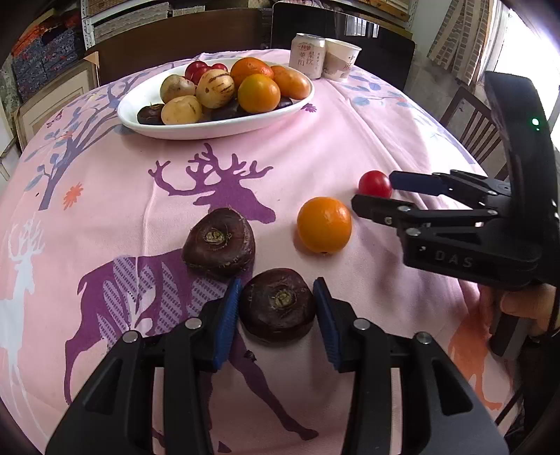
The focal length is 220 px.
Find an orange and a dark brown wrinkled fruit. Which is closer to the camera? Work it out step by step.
Orange: pixel (323, 218), depth ≈ 12.5 cm
Dark brown wrinkled fruit: pixel (277, 303), depth ≈ 10.3 cm
Comparison: 10.3 < 12.5
Closer to the camera: dark brown wrinkled fruit
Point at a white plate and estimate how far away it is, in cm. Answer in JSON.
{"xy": [144, 93], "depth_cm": 22.1}
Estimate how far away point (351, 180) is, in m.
0.185
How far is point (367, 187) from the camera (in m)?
0.161
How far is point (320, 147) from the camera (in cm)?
20.6
